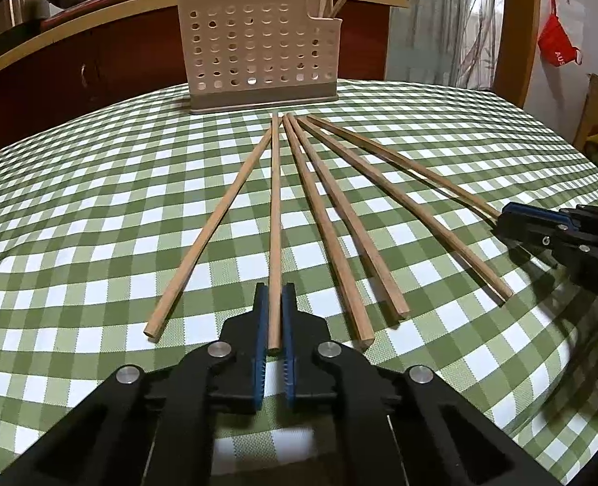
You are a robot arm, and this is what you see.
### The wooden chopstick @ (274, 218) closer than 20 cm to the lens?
Yes.

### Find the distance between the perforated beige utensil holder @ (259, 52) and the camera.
26.7 cm, roughly.

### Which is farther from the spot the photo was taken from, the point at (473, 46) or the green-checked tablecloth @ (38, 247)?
The point at (473, 46), by depth.

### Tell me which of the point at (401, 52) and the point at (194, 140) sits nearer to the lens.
Going with the point at (194, 140).

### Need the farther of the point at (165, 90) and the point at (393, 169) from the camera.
I'd go with the point at (165, 90).

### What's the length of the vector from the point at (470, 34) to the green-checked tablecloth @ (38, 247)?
approx 222.0 cm

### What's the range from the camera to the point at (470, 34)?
Depth: 130.3 cm.

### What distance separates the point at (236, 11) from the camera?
It's about 22.6 cm away.

